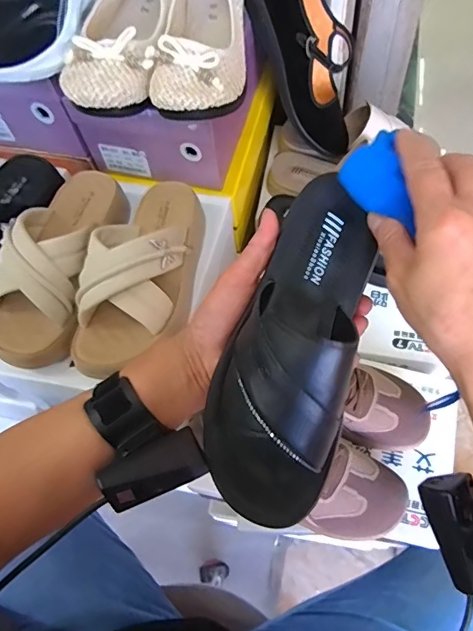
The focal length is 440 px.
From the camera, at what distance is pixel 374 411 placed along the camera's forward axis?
18.06 inches

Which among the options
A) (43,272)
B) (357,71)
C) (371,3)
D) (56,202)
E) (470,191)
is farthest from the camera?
(357,71)

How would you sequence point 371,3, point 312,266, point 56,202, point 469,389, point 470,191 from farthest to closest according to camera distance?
point 371,3 → point 56,202 → point 312,266 → point 470,191 → point 469,389

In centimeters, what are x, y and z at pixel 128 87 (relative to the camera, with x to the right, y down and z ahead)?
(-10.3, -22.1, 48.9)

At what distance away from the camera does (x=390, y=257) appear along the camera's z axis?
271 millimetres

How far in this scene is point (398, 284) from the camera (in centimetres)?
26.0

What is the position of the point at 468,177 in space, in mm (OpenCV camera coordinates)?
(137, -79, 256)

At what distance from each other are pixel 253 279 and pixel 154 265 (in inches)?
6.18

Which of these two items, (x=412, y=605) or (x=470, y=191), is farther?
(x=412, y=605)

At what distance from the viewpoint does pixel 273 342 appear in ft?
0.878

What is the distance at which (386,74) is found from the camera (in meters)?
0.903

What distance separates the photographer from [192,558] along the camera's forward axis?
3.023ft

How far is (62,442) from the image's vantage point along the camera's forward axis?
314mm

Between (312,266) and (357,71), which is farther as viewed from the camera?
(357,71)

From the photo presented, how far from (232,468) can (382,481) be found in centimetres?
21.4

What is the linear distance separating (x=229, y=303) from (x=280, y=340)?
0.069 meters

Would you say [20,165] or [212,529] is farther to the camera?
[212,529]

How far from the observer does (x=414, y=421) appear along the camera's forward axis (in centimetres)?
45.9

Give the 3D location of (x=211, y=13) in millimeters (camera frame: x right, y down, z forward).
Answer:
(-24, -351, 580)

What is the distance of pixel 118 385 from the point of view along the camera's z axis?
12.96 inches

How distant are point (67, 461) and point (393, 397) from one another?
32.8 cm

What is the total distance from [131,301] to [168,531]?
2.223ft

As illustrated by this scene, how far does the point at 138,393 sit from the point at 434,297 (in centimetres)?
21.3
